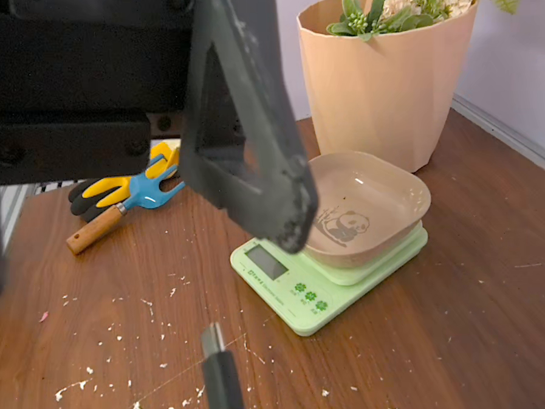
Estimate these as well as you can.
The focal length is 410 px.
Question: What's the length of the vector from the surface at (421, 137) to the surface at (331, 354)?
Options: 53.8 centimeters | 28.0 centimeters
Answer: 28.0 centimeters

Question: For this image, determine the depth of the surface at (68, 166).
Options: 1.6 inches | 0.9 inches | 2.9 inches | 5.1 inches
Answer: 5.1 inches

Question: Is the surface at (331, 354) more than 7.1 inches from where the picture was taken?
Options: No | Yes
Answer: Yes

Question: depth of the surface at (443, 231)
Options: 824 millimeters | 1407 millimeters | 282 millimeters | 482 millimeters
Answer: 482 millimeters

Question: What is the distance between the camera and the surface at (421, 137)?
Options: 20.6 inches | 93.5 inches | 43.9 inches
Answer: 20.6 inches

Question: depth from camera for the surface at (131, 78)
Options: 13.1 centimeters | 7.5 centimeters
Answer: 13.1 centimeters

